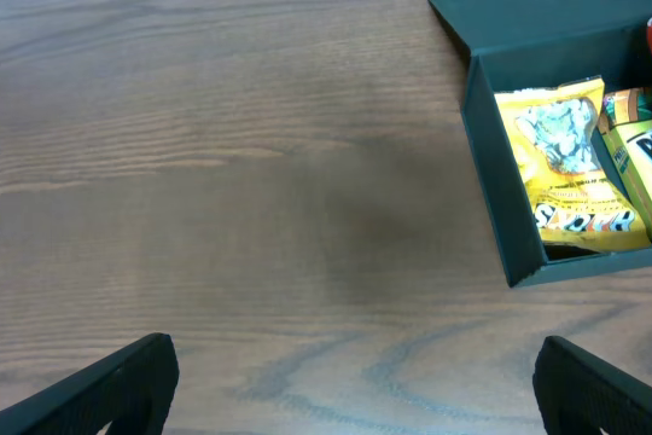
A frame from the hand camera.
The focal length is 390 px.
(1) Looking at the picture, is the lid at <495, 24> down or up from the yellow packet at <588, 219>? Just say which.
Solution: up
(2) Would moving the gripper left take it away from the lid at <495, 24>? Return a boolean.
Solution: true
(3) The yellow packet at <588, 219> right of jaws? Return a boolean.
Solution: true
